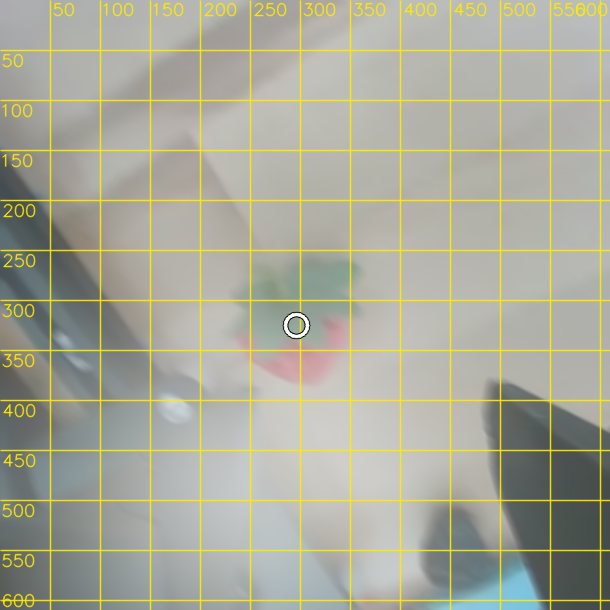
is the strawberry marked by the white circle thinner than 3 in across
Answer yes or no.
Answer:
yes
